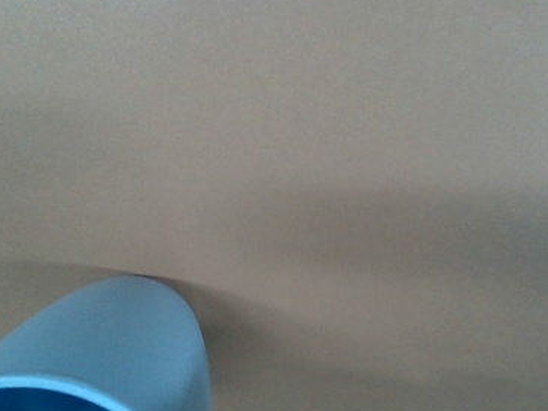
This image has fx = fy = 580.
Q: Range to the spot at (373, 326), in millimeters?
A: 227 mm
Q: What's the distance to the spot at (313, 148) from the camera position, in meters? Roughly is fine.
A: 0.21 m
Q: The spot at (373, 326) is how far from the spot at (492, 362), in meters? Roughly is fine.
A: 0.05 m
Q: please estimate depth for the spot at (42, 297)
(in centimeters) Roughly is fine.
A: 23 cm
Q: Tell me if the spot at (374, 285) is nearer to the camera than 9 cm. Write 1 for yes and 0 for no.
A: 0
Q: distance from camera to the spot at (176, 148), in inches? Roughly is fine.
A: 8 in
